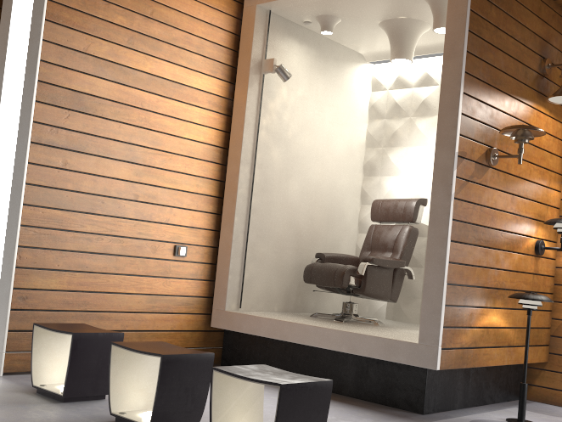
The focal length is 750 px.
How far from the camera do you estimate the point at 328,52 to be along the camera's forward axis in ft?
22.2

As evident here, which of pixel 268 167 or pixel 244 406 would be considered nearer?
pixel 244 406

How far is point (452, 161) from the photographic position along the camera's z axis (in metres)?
4.73

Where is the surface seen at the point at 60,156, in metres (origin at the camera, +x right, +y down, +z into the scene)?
(-1.46, -0.36, 4.93)

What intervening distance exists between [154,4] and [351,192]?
2622mm

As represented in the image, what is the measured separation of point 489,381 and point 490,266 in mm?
982

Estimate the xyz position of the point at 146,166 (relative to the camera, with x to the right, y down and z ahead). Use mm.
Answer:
(-985, -323, 5473)

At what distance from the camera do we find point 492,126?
511 centimetres

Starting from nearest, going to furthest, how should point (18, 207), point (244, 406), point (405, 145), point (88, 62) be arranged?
1. point (244, 406)
2. point (18, 207)
3. point (88, 62)
4. point (405, 145)

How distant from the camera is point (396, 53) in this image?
6.16 meters

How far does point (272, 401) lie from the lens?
479cm

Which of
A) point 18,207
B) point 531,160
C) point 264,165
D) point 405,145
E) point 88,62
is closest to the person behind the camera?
point 18,207

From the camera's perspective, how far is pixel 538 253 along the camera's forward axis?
18.6 ft

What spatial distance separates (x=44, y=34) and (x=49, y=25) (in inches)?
3.0

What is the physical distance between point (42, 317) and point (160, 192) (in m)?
1.29

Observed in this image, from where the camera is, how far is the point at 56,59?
489cm

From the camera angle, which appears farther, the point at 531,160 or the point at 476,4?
the point at 531,160

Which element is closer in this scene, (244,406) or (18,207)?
(244,406)

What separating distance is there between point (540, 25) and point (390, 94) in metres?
1.76

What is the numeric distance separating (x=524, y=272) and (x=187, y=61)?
2971 mm

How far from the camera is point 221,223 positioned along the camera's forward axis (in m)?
6.00

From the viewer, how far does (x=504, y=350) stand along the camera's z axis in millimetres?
5336

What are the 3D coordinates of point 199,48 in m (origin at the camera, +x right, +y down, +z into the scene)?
(-0.64, -1.26, 5.83)
